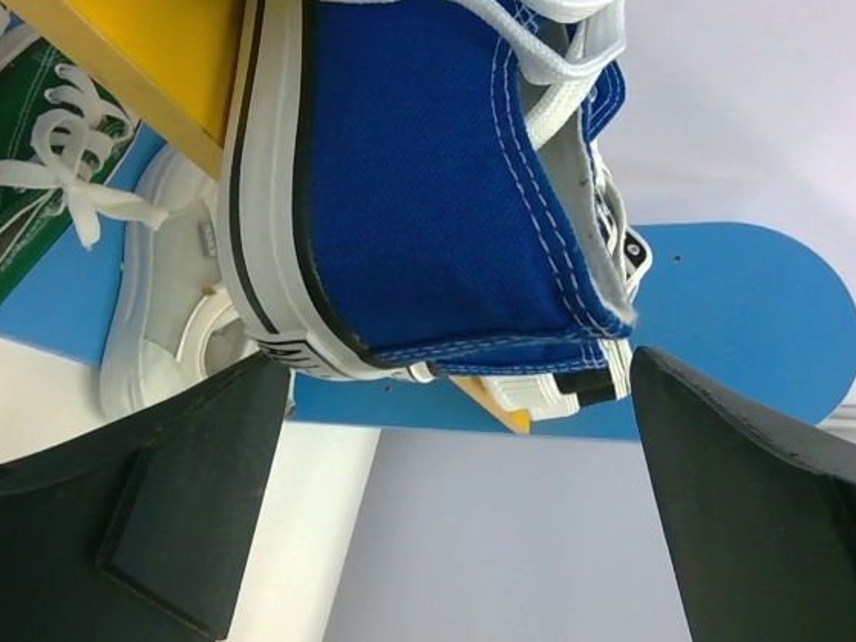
Operator: how much further does the gripper need to advance to be level with the green shoe seen at [49, 134]
Robot: approximately 14.0 cm
Operator: Q: lateral offset of the green shoe seen at [49, 134] from the end effector's fingertips.
Robot: left by 18.3 cm
